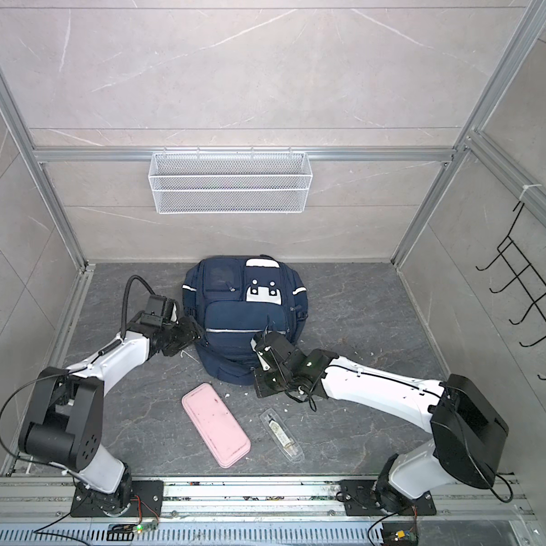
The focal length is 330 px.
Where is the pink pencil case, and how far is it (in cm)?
(226, 439), 80.9 cm
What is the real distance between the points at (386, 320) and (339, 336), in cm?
17.9
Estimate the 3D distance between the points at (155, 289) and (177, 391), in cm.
38.7
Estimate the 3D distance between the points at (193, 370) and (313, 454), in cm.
38.1
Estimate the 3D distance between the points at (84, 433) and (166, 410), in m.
0.456
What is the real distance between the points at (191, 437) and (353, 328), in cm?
59.6
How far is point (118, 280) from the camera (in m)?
1.175
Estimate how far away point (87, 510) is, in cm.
73.7
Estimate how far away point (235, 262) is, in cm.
111.2
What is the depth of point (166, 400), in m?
0.902
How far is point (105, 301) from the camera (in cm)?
112.1
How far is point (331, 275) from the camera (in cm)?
119.5
